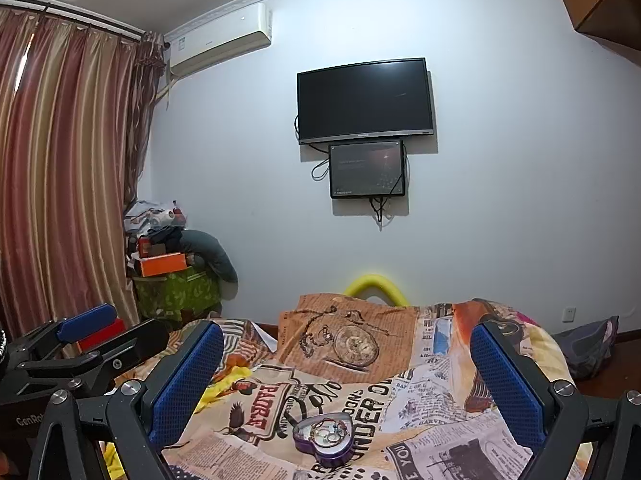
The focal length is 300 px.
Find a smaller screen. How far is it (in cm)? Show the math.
Pixel: (367, 169)
Edges: (328, 171), (406, 168)
Size in pixels = √((406 - 328)² + (171 - 168)²) = 78 px
Physical size ≈ 41.1 cm
Depth = focal length · physical size / size in pixels = 300 · 41.1 / 78 = 158.1 cm
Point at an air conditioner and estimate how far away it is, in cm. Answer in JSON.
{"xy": [222, 37], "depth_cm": 152.5}
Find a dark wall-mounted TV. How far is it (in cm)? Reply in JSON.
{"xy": [365, 99], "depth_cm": 144.5}
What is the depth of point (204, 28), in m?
1.551
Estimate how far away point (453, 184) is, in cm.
146.7
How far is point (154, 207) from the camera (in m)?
1.810
